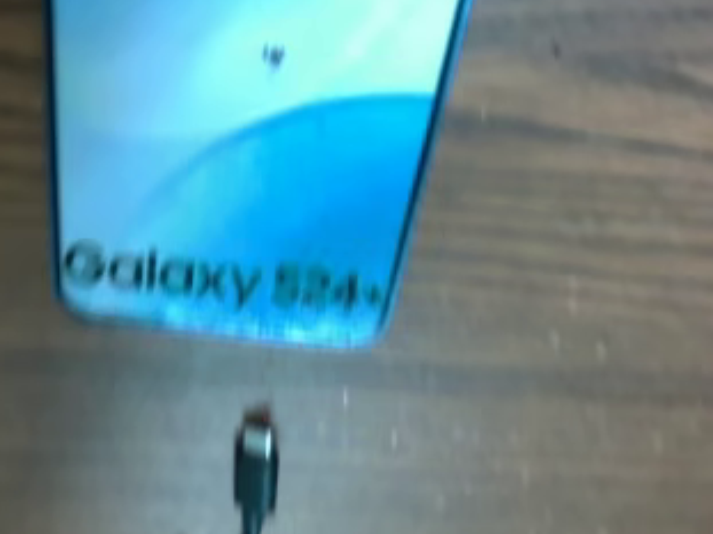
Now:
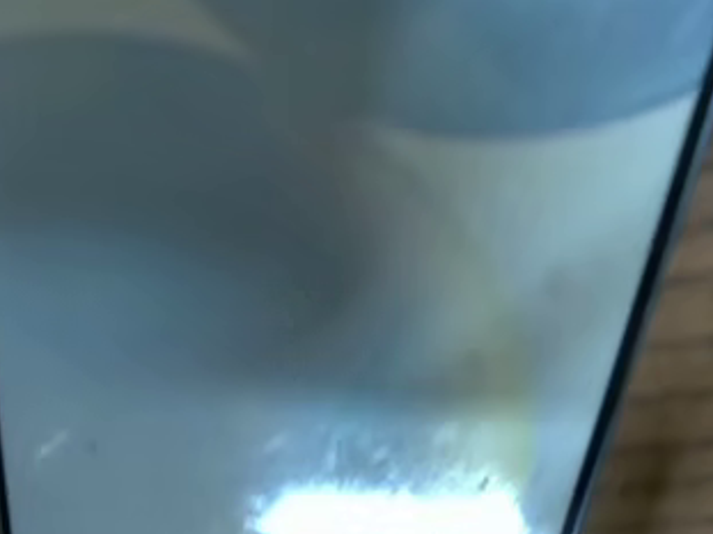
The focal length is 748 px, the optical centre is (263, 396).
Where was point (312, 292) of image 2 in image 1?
out of view
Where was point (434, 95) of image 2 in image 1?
out of view
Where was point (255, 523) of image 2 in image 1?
out of view
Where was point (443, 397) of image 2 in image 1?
out of view
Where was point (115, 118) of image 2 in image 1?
out of view
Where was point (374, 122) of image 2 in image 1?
out of view
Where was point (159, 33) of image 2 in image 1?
out of view
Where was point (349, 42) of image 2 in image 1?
out of view
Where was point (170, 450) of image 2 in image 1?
out of view
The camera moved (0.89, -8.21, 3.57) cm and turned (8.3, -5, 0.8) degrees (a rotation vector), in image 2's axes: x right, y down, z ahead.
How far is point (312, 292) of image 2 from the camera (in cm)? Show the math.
Same point in image 1: out of view, so can't triangulate
Depth ≈ 8.6 cm
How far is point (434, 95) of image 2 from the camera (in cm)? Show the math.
Same point in image 1: out of view, so can't triangulate
Depth ≈ 7.5 cm
